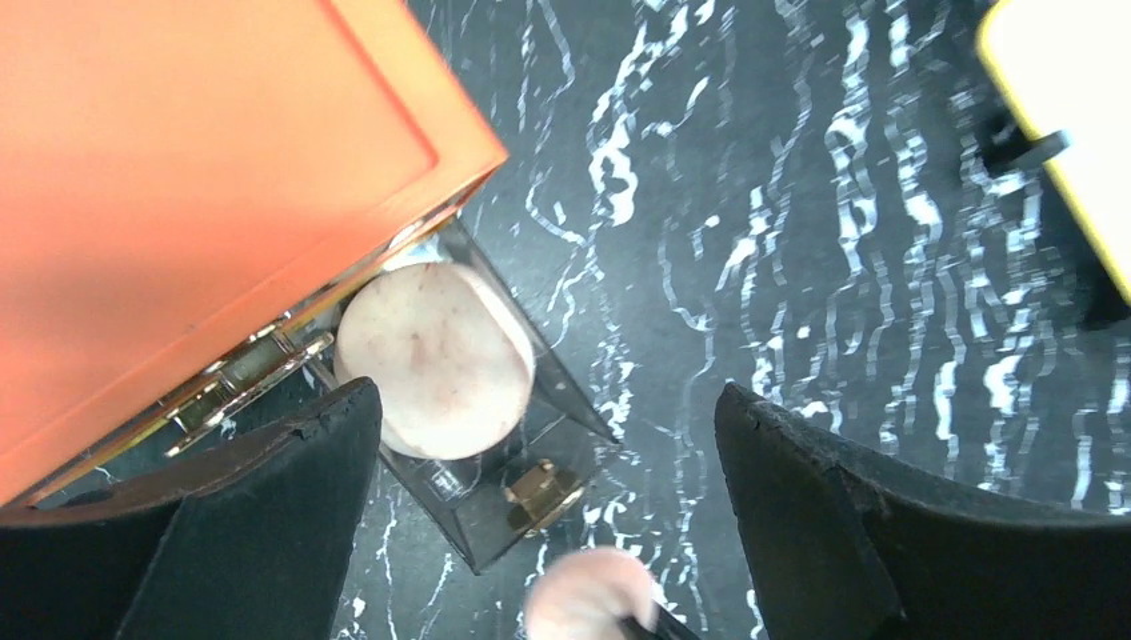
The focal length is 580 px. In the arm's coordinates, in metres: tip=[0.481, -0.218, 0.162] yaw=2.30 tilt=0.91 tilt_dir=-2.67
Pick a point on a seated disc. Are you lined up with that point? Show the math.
Seated disc: at (434, 359)
Where the gripper would land if lowered vertically: (474, 364)
Error right in the image ≈ -0.017 m
Error up in the image ≈ 0.002 m
Image right, in the arm's axes = (cos(yaw), sin(yaw)) = (cos(2.30), sin(2.30)) = (-0.666, 0.746)
Image up, in the arm's axes = (-sin(yaw), cos(yaw)) = (-0.746, -0.666)
Move = error right * image right + error up * image up = -0.017 * (-0.666, 0.746) + 0.002 * (-0.746, -0.666) = (0.010, -0.014) m
Goal = tip + move = (0.481, -0.218) + (0.010, -0.014) = (0.491, -0.232) m
Distance to move = sqrt(0.010^2 + (-0.014)^2) = 0.017 m
Lined up (within 0.02 m)? 0.017 < 0.02, so yes
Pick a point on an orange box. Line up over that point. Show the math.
Orange box: at (202, 174)
Where the gripper would land if lowered vertically: (474, 364)
Error right in the image ≈ -0.079 m
Error up in the image ≈ 0.051 m
Image right, in the arm's axes = (cos(yaw), sin(yaw)) = (cos(2.30), sin(2.30)) = (-0.666, 0.746)
Image up, in the arm's axes = (-sin(yaw), cos(yaw)) = (-0.746, -0.666)
Move = error right * image right + error up * image up = -0.079 * (-0.666, 0.746) + 0.051 * (-0.746, -0.666) = (0.015, -0.093) m
Goal = tip + move = (0.481, -0.218) + (0.015, -0.093) = (0.496, -0.311) m
Distance to move = sqrt(0.015^2 + (-0.093)^2) = 0.094 m
Lined up to begin with (within 0.02 m)? 0.094 >= 0.02, so no
